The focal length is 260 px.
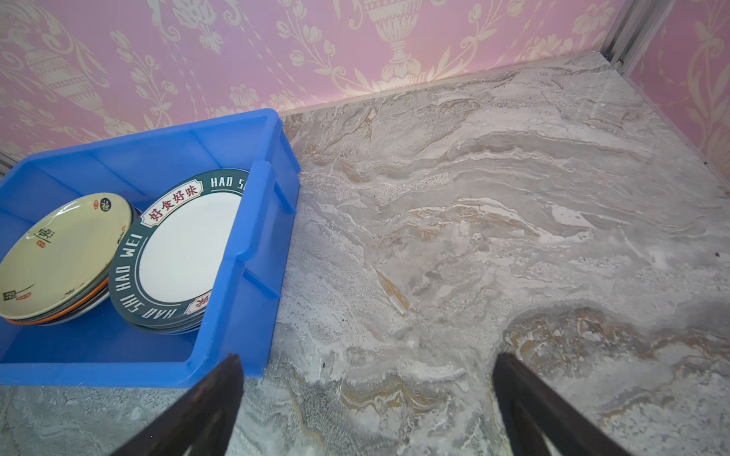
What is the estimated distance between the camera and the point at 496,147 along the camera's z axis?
0.32 metres

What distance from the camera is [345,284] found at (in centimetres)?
26.1

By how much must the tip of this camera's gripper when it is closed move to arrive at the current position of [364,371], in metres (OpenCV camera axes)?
(-0.001, 0.069, 0.125)

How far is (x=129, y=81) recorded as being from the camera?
1.418ft

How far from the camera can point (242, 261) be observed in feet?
0.63

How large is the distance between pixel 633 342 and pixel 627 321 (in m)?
0.01

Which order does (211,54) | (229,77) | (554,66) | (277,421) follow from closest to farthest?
(277,421), (554,66), (211,54), (229,77)

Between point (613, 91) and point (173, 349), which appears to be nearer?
point (173, 349)

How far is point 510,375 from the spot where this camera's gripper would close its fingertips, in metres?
0.05

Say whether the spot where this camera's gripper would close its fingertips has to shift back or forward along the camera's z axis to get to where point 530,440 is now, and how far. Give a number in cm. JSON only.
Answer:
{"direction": "back", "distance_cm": 2.9}

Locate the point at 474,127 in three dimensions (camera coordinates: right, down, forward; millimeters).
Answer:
(143, -117, 341)

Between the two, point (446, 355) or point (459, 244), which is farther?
point (459, 244)

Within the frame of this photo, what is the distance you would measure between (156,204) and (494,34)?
0.52m

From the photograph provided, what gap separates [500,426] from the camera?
0.267 ft

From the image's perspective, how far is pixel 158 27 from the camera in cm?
37.1

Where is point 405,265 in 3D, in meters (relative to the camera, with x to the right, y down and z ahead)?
(0.039, 0.041, 0.260)

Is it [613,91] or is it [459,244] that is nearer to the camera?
[459,244]

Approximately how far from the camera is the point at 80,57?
404 mm

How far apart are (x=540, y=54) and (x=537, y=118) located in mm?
159

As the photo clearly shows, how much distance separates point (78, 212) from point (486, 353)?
51.1 cm

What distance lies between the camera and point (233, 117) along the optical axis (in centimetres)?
28.2

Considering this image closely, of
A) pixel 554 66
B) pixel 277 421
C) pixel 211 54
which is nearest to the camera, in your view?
pixel 277 421

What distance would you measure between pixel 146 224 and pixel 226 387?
1.056ft

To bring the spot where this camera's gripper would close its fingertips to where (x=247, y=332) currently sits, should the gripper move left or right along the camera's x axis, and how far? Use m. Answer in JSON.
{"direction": "left", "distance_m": 0.094}

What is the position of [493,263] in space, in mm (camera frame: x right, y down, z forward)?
(121, 37, 246)

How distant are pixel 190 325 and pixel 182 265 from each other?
0.278 feet

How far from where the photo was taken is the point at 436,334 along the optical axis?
22.3cm
